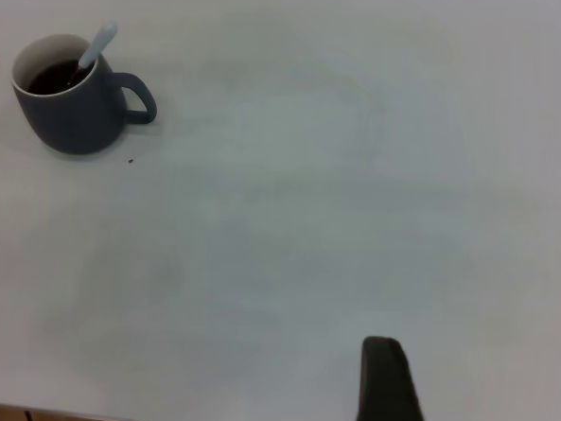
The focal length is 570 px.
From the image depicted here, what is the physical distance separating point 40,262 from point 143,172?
129mm

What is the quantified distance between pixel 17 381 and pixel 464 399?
1.191 feet

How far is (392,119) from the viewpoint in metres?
0.609

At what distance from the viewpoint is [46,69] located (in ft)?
1.831

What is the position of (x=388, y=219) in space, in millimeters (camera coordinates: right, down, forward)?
(103, 8, 548)

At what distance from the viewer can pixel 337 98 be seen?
2.049ft

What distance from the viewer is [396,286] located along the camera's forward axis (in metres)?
0.513

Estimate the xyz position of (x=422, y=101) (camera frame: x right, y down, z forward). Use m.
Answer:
(0.152, -0.116, 0.621)

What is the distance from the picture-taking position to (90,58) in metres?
0.537

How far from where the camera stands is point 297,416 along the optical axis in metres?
0.457

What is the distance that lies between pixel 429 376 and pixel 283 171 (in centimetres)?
23.6

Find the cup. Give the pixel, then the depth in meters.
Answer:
(74, 114), 0.535 meters

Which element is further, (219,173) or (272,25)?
(272,25)

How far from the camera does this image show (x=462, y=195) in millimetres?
561

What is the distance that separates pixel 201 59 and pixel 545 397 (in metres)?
0.480

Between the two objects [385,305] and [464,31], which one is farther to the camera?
[464,31]

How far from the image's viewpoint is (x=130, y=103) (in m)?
0.618

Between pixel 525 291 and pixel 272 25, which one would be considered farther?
pixel 272 25
